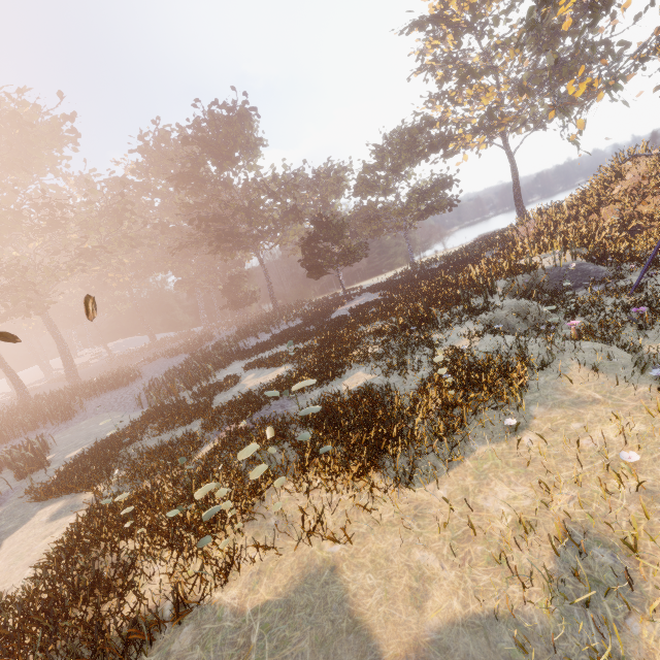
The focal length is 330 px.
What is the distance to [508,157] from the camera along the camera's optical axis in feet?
141

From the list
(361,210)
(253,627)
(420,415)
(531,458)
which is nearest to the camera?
(253,627)

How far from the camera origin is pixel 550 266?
18.0 m

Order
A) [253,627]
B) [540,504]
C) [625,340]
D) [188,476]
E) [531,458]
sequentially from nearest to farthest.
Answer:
[253,627] → [540,504] → [531,458] → [188,476] → [625,340]

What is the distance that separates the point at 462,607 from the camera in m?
4.00

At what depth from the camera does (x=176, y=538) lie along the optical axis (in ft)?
21.1

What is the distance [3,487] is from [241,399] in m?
11.3

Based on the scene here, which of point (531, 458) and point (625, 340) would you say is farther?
point (625, 340)

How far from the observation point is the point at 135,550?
255 inches

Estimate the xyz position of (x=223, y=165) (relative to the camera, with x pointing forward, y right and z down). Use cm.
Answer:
(4091, -1323, -2039)

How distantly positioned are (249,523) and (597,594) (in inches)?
212

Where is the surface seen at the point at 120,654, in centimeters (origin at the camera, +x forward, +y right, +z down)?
(453, -288, 445)

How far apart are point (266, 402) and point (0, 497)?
11.4 metres

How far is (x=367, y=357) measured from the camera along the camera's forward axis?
12.9m

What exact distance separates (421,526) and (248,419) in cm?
835

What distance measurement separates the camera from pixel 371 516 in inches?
221

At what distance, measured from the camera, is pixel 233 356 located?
26.4 m

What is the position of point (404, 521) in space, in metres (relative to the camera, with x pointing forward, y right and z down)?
(5.34, 1.21, 3.10)

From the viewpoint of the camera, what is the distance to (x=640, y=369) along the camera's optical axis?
6.79 meters

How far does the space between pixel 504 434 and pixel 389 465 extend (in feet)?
7.57

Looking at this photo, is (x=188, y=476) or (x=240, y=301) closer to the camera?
(x=188, y=476)

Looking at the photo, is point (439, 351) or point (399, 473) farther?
point (439, 351)

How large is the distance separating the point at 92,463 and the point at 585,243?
27678 mm
